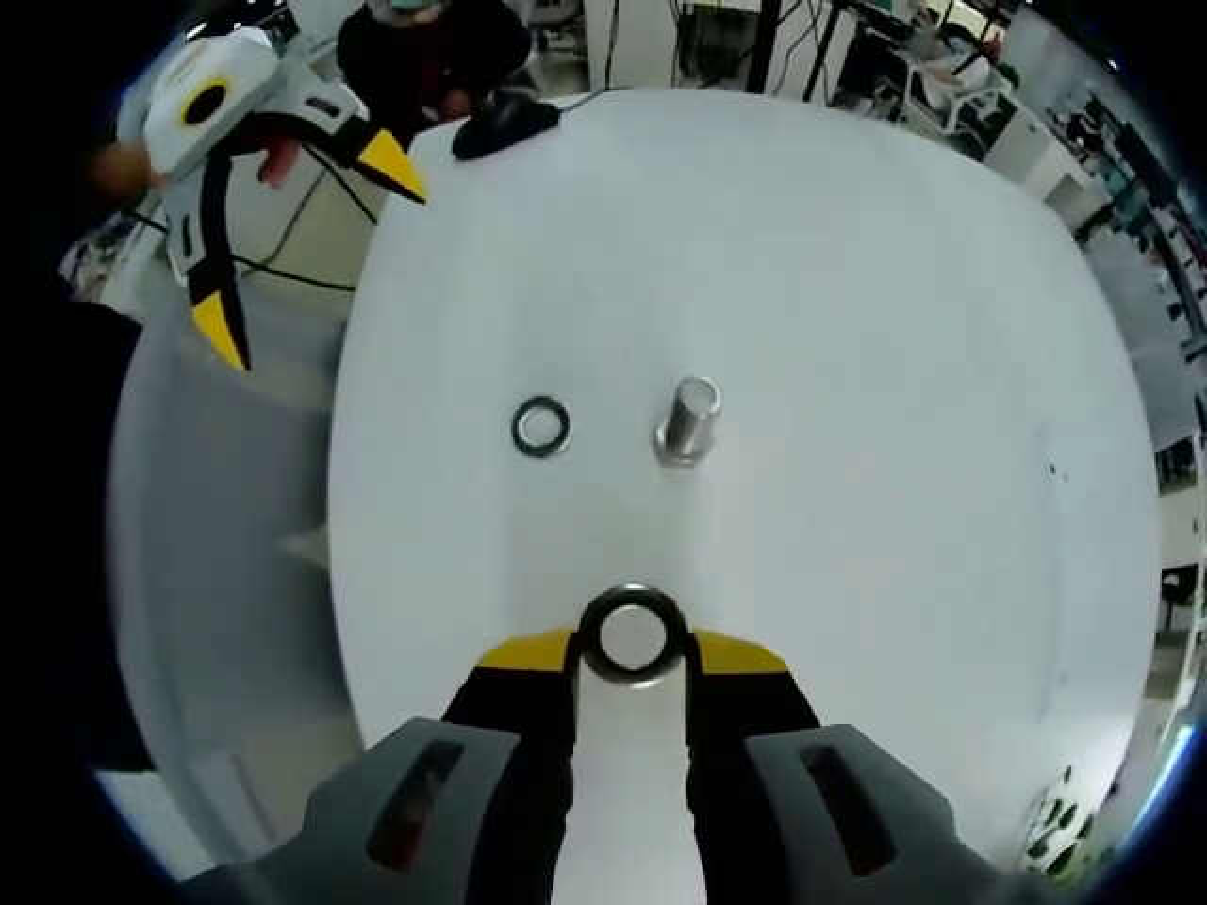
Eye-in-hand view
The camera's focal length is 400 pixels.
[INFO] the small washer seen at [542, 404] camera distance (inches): 8.6
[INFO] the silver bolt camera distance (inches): 6.8
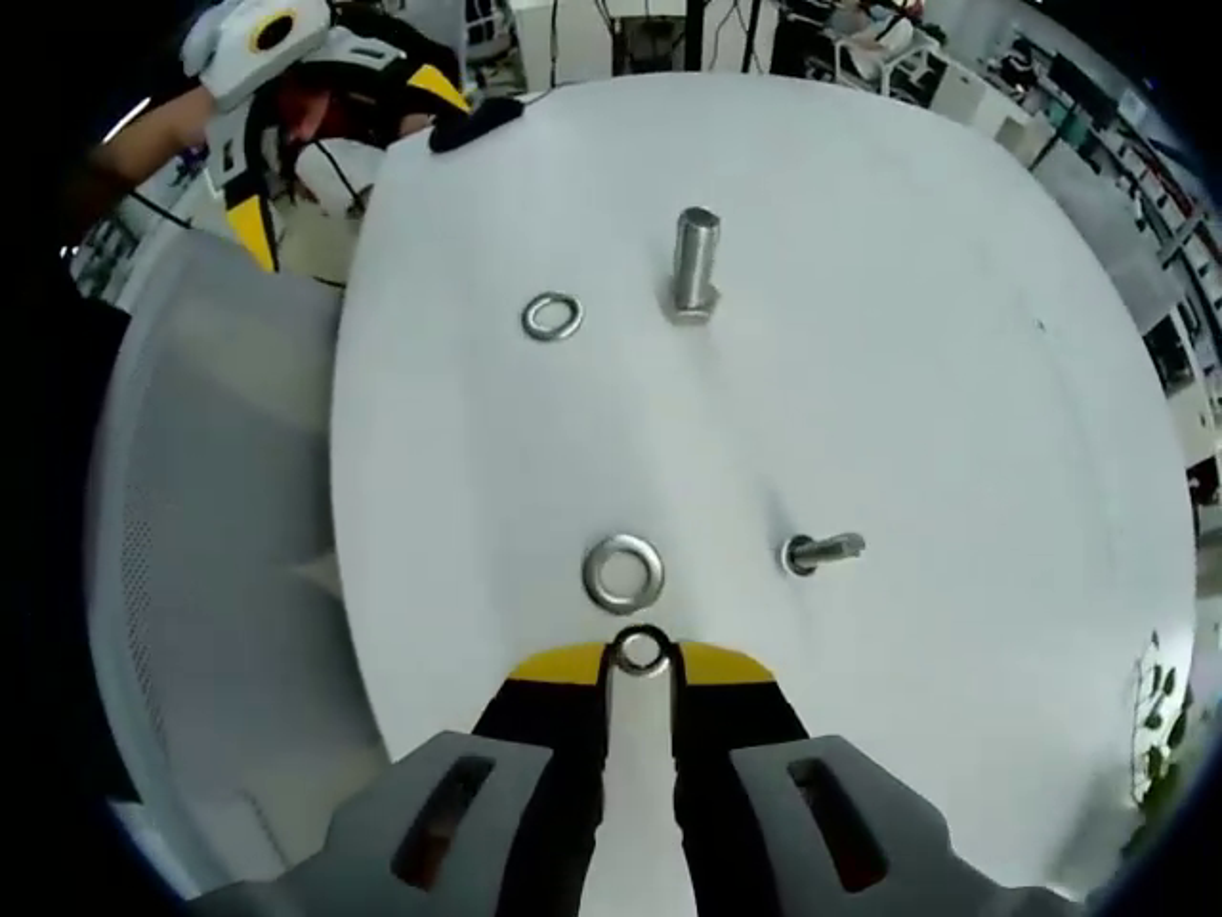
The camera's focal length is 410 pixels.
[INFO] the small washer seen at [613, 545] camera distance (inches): 6.9
